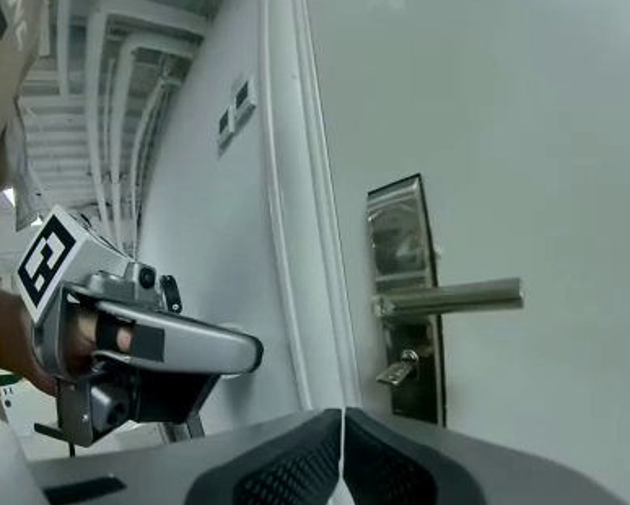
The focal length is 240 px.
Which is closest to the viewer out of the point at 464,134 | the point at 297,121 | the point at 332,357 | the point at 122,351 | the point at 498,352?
the point at 122,351

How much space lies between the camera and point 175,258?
1212mm

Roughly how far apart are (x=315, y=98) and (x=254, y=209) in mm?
238

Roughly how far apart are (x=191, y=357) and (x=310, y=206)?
27.4cm

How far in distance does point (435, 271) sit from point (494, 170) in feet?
0.363

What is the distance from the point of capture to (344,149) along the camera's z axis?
0.326 m

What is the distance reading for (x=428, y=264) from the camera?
0.750 ft

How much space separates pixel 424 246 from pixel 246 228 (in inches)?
15.76

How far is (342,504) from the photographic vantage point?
0.312 meters

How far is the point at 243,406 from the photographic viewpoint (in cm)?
63.3

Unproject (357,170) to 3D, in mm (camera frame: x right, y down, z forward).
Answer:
(52, -106, 309)

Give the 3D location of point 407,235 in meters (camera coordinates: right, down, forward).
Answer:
(0.096, -0.019, 0.246)

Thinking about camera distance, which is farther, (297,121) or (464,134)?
(297,121)

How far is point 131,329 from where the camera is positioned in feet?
0.418

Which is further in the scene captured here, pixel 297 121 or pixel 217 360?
pixel 297 121

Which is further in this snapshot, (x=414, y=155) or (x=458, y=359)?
(x=414, y=155)

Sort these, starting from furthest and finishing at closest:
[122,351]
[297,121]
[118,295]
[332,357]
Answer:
1. [297,121]
2. [332,357]
3. [118,295]
4. [122,351]

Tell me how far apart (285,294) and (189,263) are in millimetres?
736

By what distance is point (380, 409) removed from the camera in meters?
0.278

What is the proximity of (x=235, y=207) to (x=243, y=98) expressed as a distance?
25.4cm

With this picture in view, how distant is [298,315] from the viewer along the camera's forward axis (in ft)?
1.210

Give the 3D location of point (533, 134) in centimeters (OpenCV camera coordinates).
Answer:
(18.0, -10.9, 15.8)

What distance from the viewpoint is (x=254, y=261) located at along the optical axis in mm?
510
